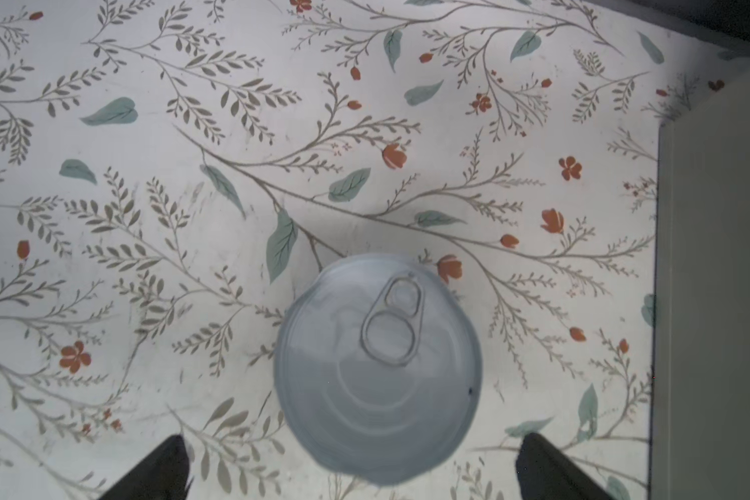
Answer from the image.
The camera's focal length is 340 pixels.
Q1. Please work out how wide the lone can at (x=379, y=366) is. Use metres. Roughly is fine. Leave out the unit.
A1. 0.07

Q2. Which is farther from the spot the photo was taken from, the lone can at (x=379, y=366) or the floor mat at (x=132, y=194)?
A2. floor mat

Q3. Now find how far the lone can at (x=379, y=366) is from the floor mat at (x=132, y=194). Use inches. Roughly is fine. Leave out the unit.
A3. 7

